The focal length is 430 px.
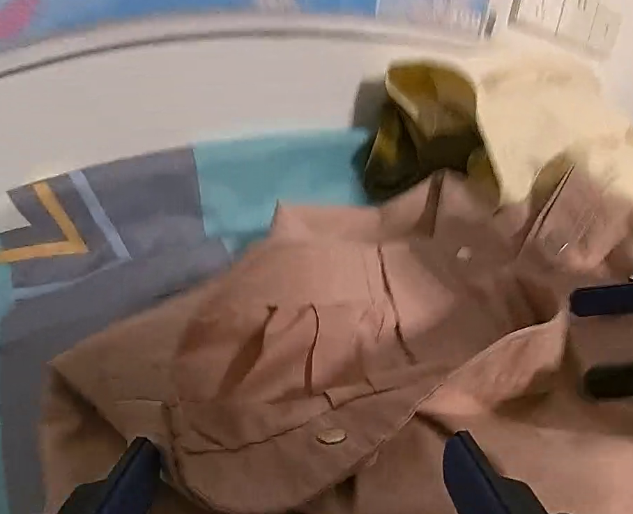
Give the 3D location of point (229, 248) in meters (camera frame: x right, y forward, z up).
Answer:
(-0.061, 0.304, 0.006)

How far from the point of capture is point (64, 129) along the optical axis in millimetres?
272

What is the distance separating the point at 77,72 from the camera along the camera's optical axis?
0.253 m

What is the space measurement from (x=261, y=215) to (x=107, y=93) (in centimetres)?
16.2

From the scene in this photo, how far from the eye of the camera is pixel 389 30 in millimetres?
349

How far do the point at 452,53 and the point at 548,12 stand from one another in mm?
168

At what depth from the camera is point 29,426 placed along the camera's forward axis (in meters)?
0.188

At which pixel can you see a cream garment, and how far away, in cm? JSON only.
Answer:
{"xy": [542, 127], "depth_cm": 34.7}

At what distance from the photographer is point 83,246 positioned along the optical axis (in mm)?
310

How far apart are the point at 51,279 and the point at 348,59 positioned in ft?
0.990

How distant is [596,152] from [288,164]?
28.9cm

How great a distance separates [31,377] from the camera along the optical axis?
8.25 inches

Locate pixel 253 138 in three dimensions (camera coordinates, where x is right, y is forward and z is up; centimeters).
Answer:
(-5.2, 35.7, 10.2)

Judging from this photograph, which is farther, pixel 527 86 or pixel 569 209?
pixel 527 86

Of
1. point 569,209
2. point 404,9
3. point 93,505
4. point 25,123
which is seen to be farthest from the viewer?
point 404,9

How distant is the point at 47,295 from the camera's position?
262mm

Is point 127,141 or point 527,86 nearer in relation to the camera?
point 127,141

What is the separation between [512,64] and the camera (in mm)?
424

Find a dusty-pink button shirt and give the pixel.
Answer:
(333, 378)
